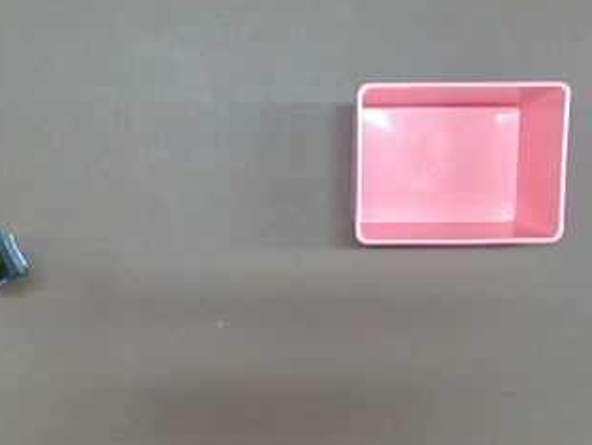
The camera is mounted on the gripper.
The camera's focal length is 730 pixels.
Quick one: depth of the pink box at (460,163)? -> approximately 58.7 cm
Quick one: depth of the surface at (261,421)? -> approximately 58.8 cm
Quick one: depth of the surface at (230,419)? -> approximately 58.6 cm
Quick one: depth of the surface at (210,274)? -> approximately 57.7 cm
